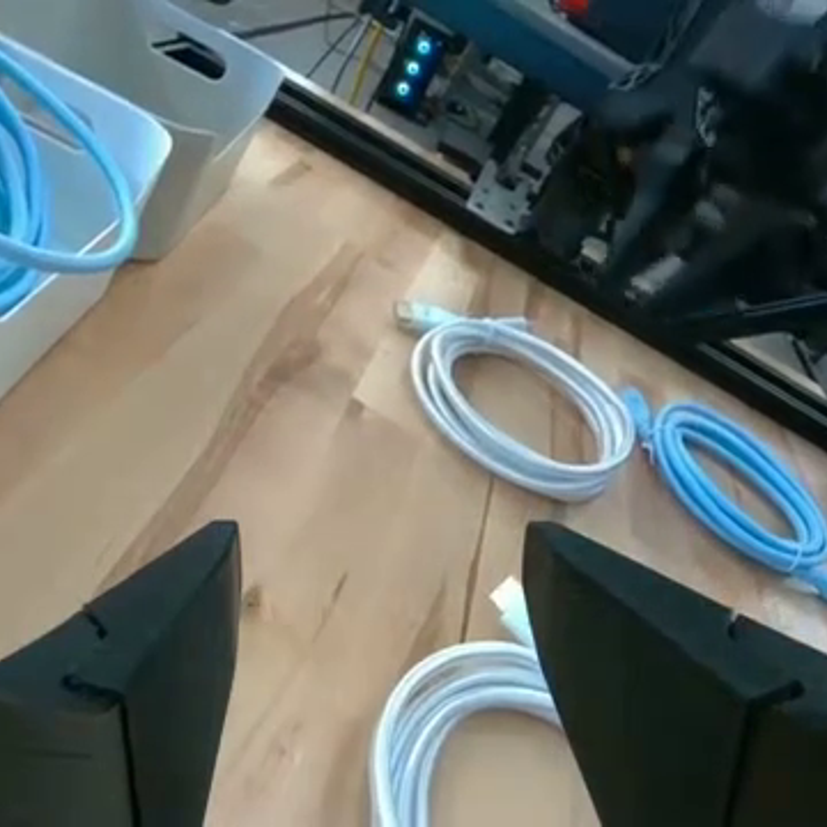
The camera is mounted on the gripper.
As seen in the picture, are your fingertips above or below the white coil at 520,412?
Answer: Below
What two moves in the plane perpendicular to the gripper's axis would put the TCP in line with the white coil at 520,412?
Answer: Right: 11.1 cm, then down: 9.2 cm
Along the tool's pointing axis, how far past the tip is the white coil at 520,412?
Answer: Approx. 33.1 cm
